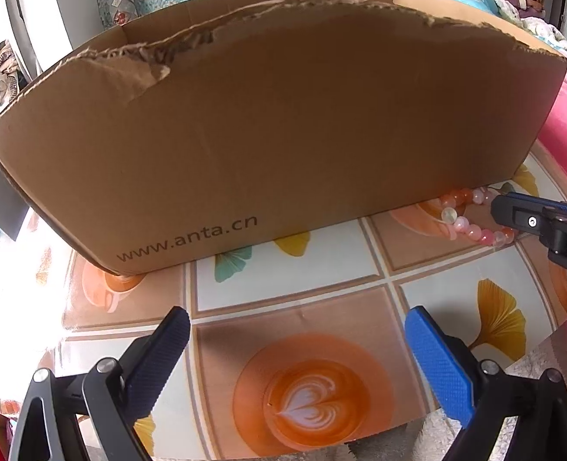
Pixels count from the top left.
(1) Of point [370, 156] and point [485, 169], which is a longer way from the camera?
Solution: Point [485, 169].
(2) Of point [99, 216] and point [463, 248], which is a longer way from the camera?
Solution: Point [463, 248].
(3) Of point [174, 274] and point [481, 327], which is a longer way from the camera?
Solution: Point [174, 274].
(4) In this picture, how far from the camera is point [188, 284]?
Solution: 131 mm.
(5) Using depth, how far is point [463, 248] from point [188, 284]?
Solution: 152 mm.
